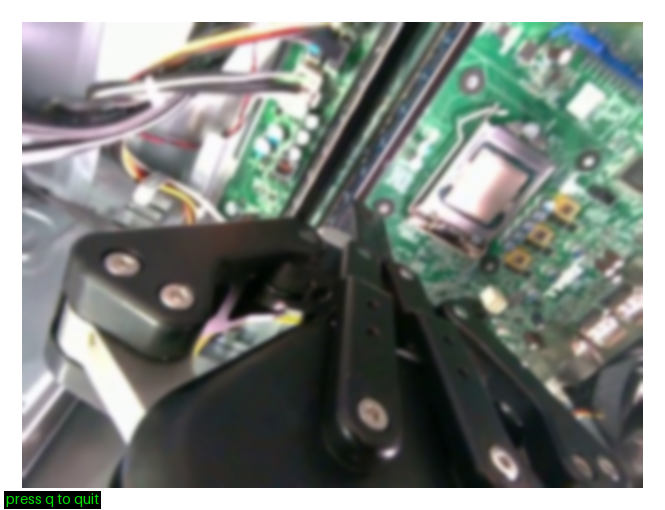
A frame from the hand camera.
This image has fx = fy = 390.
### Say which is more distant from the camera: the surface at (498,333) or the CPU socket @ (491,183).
The surface at (498,333).

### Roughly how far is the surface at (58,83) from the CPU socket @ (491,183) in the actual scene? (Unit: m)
0.235 m.

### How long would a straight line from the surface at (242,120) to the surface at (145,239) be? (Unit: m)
0.135 m.

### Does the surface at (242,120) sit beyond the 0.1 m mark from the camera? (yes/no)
Yes.

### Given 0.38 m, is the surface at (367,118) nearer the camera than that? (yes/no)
Yes.

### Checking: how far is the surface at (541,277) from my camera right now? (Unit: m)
0.234 m.

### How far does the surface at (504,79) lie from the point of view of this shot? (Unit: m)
0.177 m.

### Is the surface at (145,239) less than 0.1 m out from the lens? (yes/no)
Yes.

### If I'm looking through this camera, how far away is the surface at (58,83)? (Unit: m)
0.203 m.

